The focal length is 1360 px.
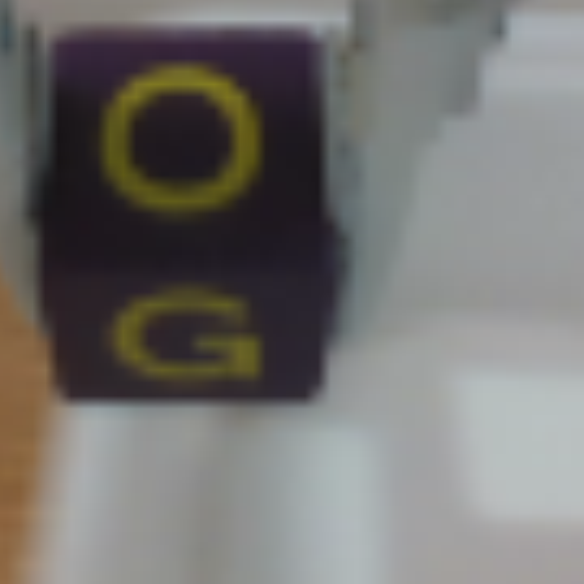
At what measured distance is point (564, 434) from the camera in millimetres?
343

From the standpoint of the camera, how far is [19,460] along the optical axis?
36.7cm

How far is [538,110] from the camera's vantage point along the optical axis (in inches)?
12.74

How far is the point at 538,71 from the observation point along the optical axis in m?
0.324

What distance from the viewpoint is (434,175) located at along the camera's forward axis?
0.334 meters

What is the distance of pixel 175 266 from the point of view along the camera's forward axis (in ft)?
0.554

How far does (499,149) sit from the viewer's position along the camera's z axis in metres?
0.329

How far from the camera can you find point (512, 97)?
32.2cm

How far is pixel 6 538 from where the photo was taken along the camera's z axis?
1.151 feet
